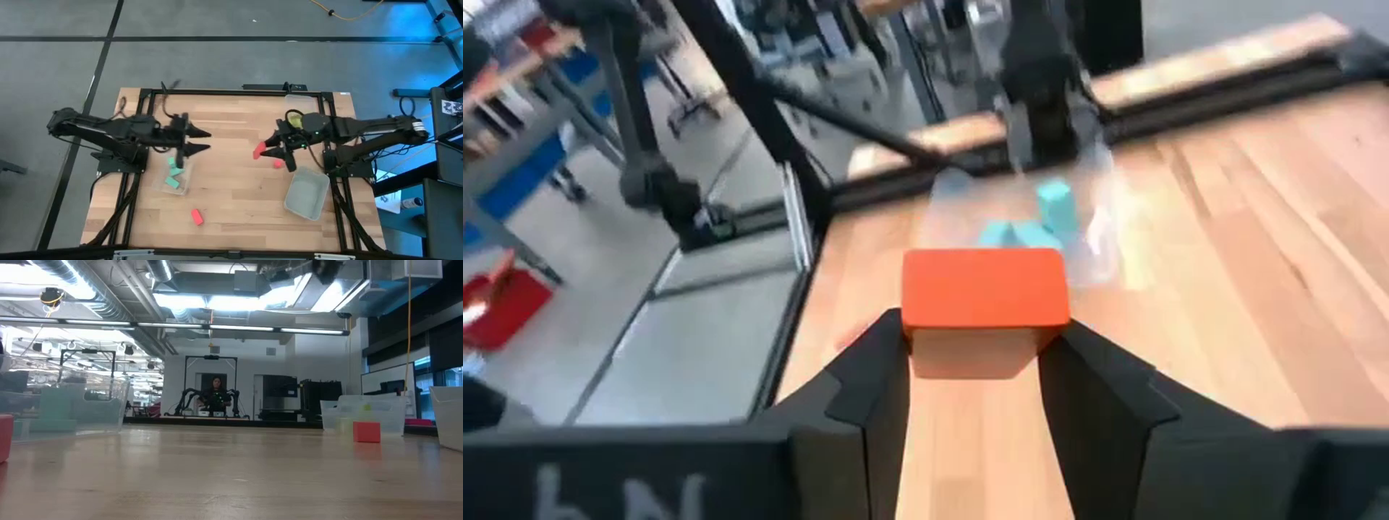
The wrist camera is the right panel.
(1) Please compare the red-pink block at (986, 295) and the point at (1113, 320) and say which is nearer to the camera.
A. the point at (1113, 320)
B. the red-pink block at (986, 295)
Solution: B
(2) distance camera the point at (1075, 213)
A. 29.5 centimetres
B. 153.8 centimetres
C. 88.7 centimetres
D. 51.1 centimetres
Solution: D
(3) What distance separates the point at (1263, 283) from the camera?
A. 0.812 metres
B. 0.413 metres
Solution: B
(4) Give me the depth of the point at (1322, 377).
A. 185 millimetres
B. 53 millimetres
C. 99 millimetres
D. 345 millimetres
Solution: D
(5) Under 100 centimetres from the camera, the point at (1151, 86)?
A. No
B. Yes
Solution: B
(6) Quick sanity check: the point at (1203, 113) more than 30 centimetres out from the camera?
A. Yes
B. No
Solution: A
